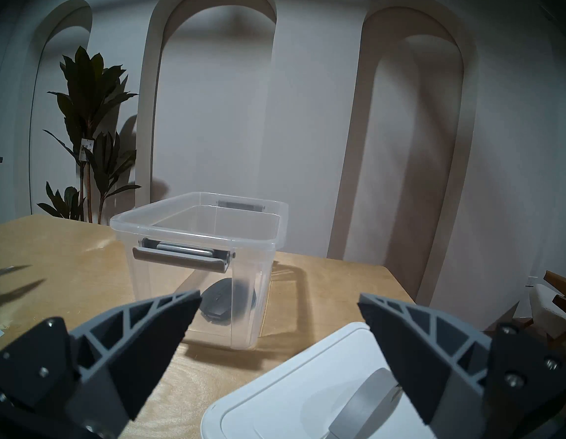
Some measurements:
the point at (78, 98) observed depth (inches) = 42.6
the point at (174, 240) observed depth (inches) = 9.4
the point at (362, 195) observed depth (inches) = 65.8
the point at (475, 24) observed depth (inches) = 48.3
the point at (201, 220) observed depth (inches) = 19.1
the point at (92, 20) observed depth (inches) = 49.6
